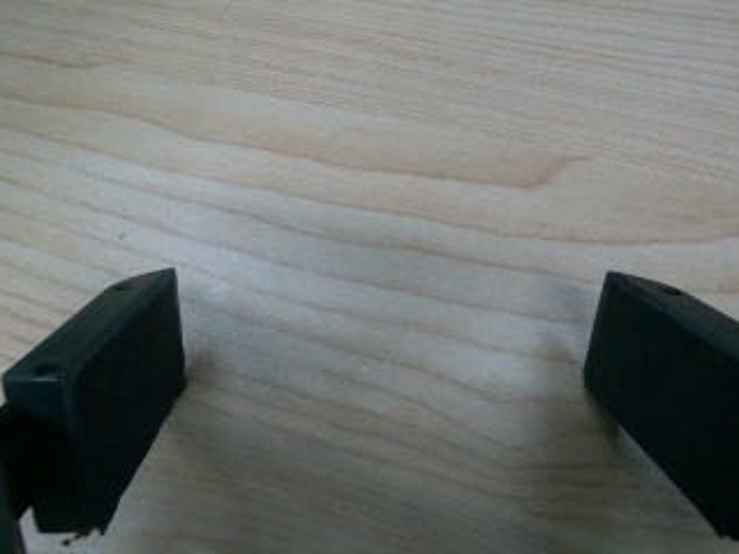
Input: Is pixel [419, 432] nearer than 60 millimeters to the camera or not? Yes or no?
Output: No.
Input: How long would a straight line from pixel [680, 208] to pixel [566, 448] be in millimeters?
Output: 66
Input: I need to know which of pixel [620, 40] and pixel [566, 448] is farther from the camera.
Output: pixel [620, 40]
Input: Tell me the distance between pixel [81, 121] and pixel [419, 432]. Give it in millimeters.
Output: 116
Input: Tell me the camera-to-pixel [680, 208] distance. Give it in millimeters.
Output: 123
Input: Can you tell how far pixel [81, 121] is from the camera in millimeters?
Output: 128
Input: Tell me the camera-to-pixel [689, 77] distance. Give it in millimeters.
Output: 145
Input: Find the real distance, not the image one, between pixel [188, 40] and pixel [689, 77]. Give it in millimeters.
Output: 143
